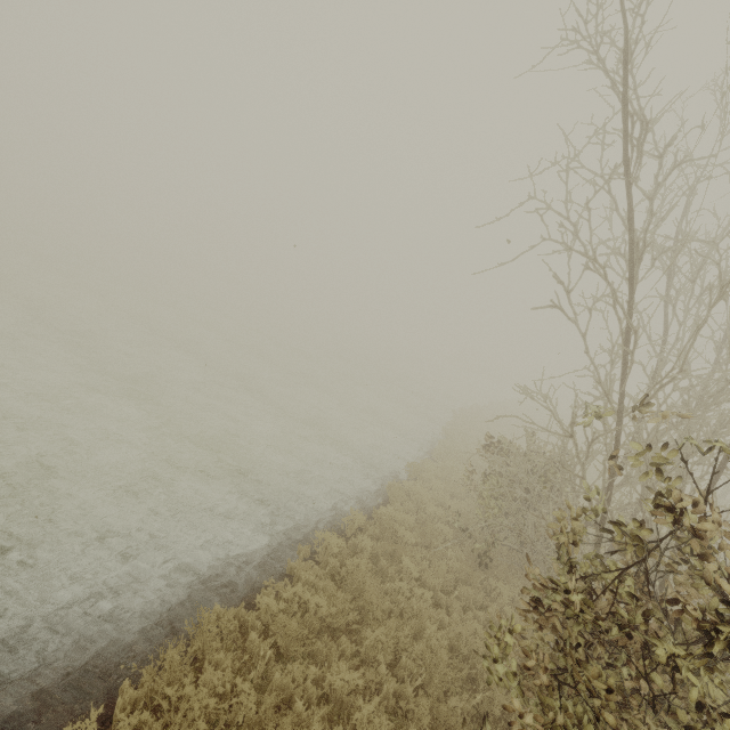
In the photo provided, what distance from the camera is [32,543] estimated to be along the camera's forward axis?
656 cm

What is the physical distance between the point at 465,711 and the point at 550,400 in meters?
5.72

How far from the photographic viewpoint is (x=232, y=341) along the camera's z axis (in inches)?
1028

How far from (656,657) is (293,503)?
8166 millimetres

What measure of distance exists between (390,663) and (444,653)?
3.27ft

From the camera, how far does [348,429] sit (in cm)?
1753

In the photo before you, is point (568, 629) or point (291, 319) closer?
point (568, 629)

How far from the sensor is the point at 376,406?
22719 mm

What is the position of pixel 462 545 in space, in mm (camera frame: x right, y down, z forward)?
(2695, 4996, 10086)

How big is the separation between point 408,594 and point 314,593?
2061mm

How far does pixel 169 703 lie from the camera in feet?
15.6

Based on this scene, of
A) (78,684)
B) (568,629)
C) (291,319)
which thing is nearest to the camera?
(568,629)

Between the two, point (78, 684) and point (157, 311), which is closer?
point (78, 684)

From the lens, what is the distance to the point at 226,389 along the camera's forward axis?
1733 cm

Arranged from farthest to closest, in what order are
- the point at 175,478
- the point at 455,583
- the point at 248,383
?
the point at 248,383, the point at 175,478, the point at 455,583

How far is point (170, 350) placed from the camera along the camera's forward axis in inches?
783

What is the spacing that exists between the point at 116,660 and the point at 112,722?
2.62ft

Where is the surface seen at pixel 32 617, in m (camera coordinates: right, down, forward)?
(-4.84, 3.68, 5.32)

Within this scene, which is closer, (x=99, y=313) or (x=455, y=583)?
(x=455, y=583)

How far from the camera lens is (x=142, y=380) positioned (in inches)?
595

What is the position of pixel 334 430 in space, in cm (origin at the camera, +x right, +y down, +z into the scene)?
(-139, 303, 1684)

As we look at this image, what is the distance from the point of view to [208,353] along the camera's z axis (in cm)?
2181
